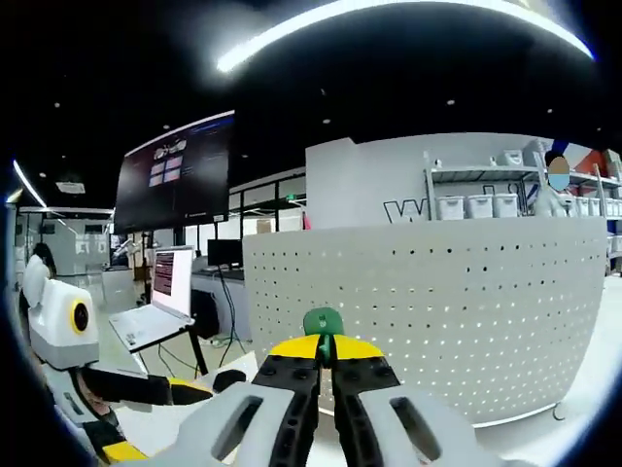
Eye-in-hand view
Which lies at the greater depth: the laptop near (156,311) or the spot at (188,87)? the spot at (188,87)
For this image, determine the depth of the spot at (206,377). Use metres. approx. 0.390 m
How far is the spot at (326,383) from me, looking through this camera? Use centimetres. approx. 31.1 cm
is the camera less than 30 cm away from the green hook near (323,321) yes
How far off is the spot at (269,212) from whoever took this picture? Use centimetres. approx. 426.7 cm
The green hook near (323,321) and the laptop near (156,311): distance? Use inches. approx. 31.1 in
